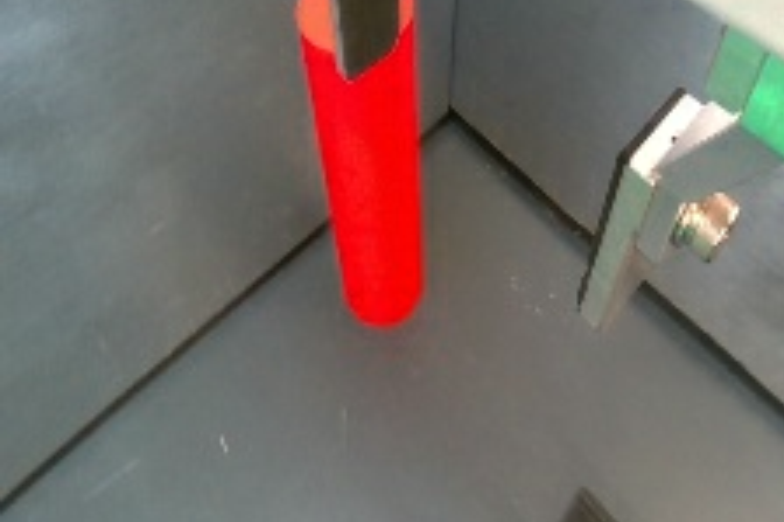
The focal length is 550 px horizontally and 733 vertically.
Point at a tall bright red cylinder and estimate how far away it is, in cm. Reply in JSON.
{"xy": [369, 127], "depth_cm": 23.9}
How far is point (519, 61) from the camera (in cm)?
38.4
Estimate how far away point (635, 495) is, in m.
0.288
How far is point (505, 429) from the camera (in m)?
0.305
